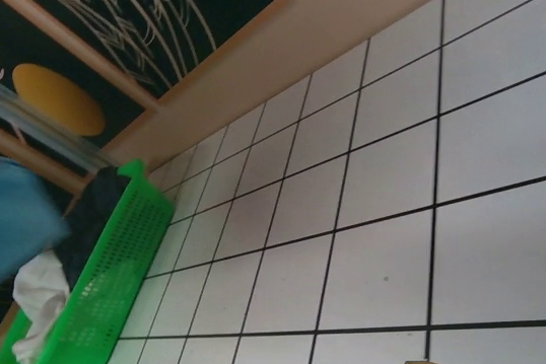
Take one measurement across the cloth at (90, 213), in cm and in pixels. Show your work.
Actual size ≈ 19.6 cm
Edge pixels: (63, 265), (114, 168)
Size in the image = √((114 - 63)² + (265 - 168)²) = 110 px
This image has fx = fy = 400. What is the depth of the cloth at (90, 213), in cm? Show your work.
Distance = focal length · actual size / size in the image = 400 · 19.6 / 110 = 71.3 cm
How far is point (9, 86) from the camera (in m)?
0.775
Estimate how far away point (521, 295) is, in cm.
23.9
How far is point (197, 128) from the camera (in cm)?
76.0
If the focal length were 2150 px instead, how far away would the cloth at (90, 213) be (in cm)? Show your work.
Distance = focal length · actual size / size in the image = 2150 · 19.6 / 110 = 383.1 cm
